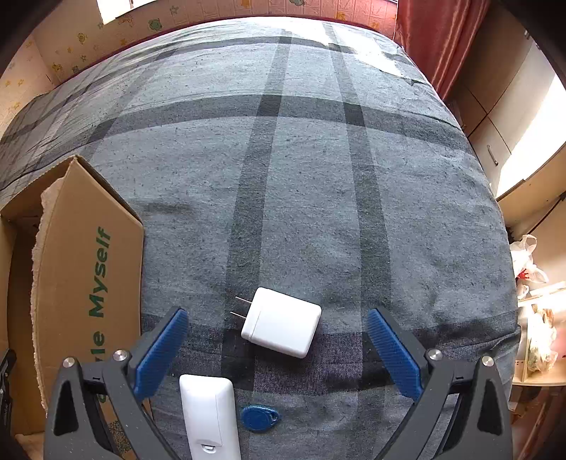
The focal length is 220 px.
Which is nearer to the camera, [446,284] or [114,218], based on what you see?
[114,218]

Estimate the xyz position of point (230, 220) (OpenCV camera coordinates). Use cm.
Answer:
(-4.4, -2.3, 19.4)

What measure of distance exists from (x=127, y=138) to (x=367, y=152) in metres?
0.334

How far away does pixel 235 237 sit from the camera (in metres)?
0.189

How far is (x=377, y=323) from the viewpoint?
97 millimetres

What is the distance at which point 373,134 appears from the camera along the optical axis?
236mm

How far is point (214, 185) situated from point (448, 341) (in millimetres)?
285

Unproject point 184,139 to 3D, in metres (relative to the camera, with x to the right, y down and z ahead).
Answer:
(-0.117, -0.132, 0.230)

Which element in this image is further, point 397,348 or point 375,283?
point 375,283

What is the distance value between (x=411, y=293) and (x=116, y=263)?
255 millimetres

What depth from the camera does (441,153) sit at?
0.228 metres

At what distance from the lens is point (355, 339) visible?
0.160m

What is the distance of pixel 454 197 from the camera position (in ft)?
0.664

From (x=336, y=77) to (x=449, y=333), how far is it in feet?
1.335

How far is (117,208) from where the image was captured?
0.144m

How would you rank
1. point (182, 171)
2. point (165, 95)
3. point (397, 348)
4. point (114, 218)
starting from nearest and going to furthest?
point (397, 348), point (114, 218), point (182, 171), point (165, 95)

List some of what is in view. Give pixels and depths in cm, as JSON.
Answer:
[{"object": "white charger plug", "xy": [283, 327], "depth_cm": 14.6}, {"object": "white remote", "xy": [209, 414], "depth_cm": 12.6}, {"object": "blue key fob", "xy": [260, 417], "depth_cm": 13.6}]

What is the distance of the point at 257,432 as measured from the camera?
0.134m
